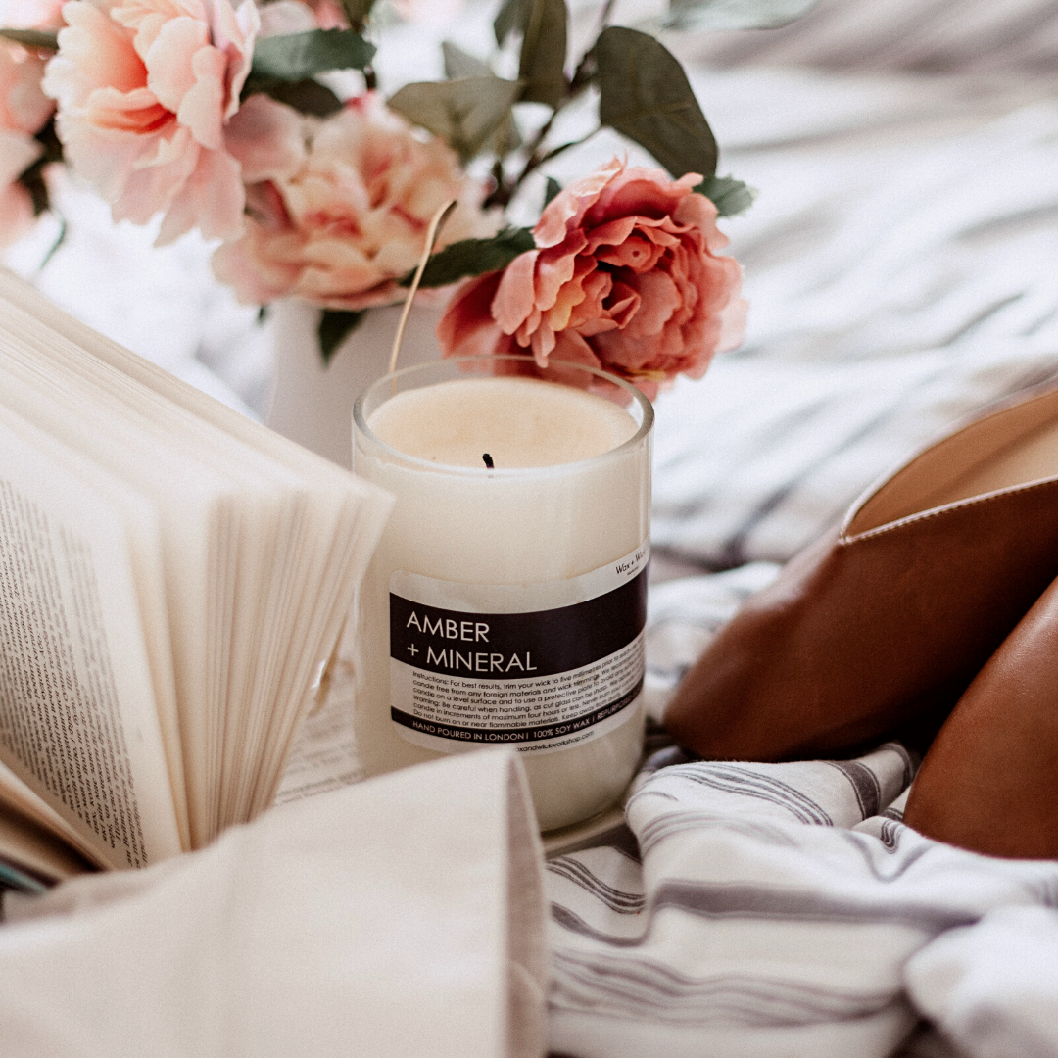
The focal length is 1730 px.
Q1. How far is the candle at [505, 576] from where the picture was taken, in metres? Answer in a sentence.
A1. The distance between the camera and the candle at [505, 576] comes out to 0.42 meters.

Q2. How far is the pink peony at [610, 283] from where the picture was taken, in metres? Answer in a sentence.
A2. The distance between the camera and the pink peony at [610, 283] comes out to 0.45 meters.

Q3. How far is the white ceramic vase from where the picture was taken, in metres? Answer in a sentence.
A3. The distance between the camera and the white ceramic vase comes out to 0.54 meters.

